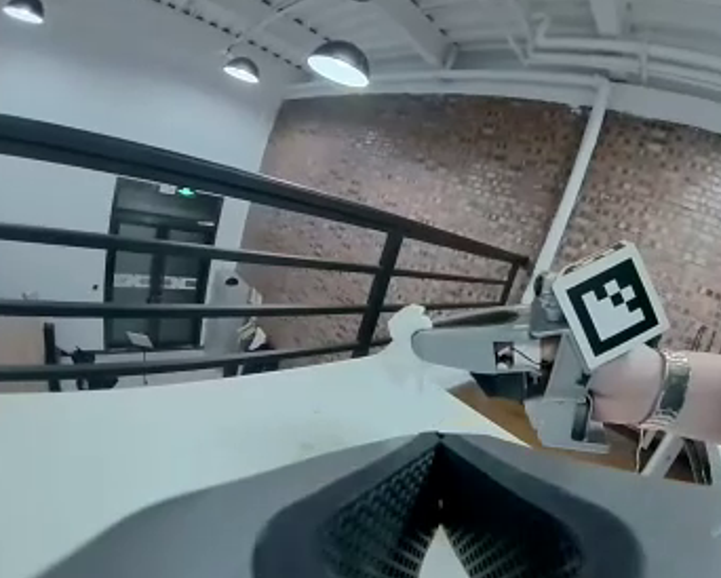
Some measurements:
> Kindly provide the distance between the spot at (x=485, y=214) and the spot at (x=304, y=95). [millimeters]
4269 millimeters
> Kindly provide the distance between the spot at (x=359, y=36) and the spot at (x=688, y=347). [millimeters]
4975 millimeters
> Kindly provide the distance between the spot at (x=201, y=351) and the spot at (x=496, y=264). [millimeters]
6675 millimeters
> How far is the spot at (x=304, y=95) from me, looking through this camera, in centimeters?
523.7 centimeters
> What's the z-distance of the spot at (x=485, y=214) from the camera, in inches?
108.3 inches
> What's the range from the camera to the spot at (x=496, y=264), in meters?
2.691 meters
